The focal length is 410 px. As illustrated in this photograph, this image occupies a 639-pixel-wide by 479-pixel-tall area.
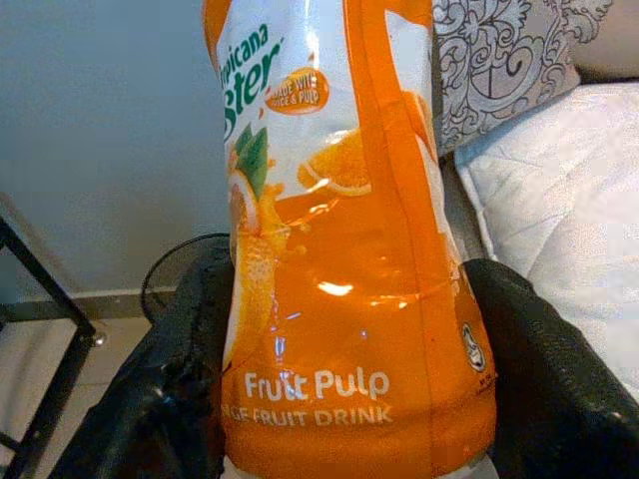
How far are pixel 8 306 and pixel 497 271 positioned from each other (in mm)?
1204

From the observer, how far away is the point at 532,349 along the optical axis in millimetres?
63

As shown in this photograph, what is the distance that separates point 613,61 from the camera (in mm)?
441

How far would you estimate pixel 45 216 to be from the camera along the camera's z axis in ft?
2.707

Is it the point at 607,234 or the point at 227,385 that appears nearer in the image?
the point at 227,385

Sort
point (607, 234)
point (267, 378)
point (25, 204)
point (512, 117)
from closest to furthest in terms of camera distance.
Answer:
point (267, 378) → point (607, 234) → point (512, 117) → point (25, 204)

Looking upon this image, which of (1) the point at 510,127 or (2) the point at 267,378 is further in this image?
(1) the point at 510,127

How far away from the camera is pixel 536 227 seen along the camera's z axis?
14.25 inches

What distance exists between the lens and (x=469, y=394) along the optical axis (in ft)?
0.202

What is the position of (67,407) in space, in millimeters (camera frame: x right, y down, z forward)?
(-546, 370, 867)

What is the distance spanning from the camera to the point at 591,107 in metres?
0.431

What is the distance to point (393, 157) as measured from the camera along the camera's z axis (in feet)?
0.224

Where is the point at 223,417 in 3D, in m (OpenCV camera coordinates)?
(-0.015, 0.029, 0.064)

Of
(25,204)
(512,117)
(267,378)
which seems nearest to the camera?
(267,378)

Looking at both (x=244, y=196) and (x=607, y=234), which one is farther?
(x=607, y=234)

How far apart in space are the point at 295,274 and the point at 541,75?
45.0 cm

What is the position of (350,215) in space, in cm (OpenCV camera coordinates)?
(0.5, -0.3, 6.6)

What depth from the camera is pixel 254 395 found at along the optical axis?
6.1cm

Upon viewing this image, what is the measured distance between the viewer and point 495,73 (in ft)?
1.242

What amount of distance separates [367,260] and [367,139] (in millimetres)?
21

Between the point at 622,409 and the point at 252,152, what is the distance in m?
0.069
